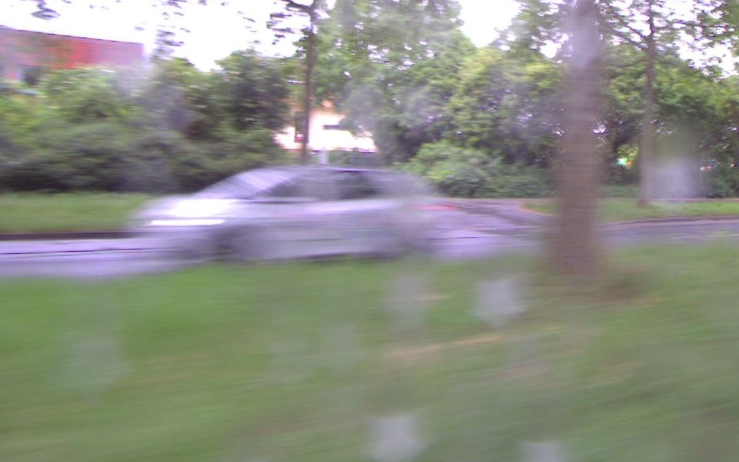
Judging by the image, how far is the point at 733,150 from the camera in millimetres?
41511

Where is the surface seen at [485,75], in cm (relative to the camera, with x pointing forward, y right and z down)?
(3096, 541, -694)

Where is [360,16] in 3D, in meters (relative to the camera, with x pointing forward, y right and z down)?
(22.67, -0.29, -6.89)

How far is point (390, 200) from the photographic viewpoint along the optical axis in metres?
10.4

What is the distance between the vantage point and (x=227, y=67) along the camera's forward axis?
2512cm

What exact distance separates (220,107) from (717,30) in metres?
19.6

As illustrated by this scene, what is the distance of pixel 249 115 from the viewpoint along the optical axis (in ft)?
84.7

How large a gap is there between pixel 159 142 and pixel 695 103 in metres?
24.0

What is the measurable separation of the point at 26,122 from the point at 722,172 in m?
32.7

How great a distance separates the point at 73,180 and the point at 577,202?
15298mm

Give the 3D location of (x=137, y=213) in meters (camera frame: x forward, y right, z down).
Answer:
(15.30, -4.80, -0.40)

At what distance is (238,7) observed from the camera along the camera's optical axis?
22.8 m

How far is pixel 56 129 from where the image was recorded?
22.7 m

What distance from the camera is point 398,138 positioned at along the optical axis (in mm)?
36520

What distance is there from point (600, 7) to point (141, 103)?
2213cm

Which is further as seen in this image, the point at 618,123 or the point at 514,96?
the point at 618,123

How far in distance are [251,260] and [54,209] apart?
9.45 m

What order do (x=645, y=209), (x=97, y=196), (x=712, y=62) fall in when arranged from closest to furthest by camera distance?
1. (x=97, y=196)
2. (x=645, y=209)
3. (x=712, y=62)

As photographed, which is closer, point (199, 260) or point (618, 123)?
point (199, 260)

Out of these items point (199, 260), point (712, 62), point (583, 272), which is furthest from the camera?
point (712, 62)

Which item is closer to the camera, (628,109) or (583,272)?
(583,272)

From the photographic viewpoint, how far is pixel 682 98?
3085 cm

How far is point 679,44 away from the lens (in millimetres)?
25823
